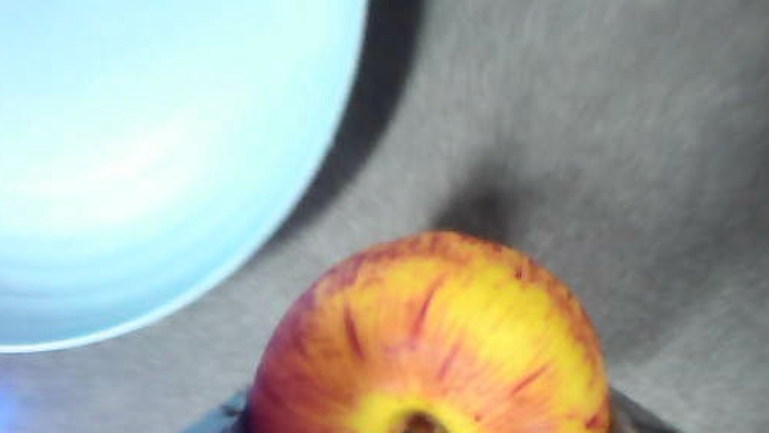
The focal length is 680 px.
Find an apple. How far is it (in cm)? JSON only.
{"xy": [427, 403], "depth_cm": 11.6}
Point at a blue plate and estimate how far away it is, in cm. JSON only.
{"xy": [145, 73], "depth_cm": 19.2}
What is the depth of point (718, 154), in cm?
18.9
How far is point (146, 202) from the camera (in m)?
0.198
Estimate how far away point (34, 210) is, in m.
0.200
